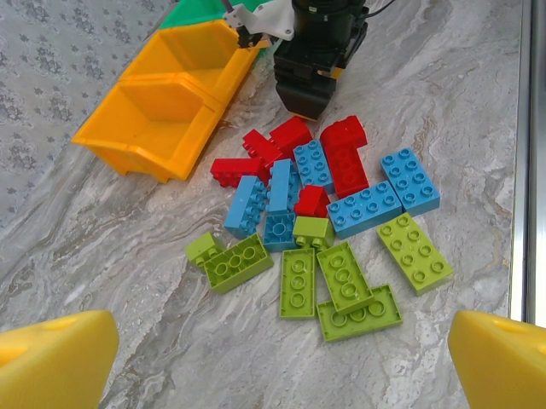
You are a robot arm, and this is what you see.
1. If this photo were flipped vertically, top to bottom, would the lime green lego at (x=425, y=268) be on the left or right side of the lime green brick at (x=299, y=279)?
Right
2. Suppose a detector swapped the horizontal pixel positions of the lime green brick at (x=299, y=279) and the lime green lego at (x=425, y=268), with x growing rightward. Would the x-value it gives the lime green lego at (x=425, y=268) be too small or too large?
Too small
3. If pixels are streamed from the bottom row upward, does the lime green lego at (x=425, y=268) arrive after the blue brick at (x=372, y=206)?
No
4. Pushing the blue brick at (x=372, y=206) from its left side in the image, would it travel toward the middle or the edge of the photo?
The edge
